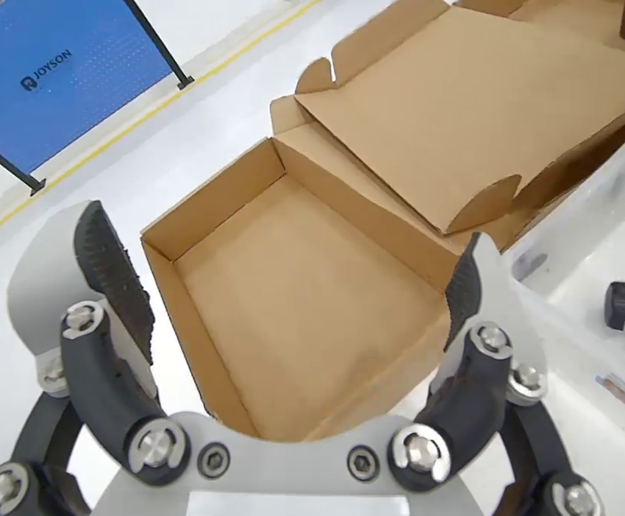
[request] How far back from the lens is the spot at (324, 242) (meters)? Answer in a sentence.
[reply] It's 0.405 m away.
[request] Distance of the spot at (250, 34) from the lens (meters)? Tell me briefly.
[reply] Close to 2.477 m.
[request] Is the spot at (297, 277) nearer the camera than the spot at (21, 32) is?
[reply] yes
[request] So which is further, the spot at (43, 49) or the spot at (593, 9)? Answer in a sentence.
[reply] The spot at (43, 49) is the farther one.
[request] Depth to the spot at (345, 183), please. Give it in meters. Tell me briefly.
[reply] About 0.352 m.
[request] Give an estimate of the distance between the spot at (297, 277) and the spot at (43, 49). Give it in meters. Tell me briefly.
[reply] ~2.644 m
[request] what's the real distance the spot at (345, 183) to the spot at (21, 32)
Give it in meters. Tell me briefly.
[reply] Somewhere around 2.662 m.
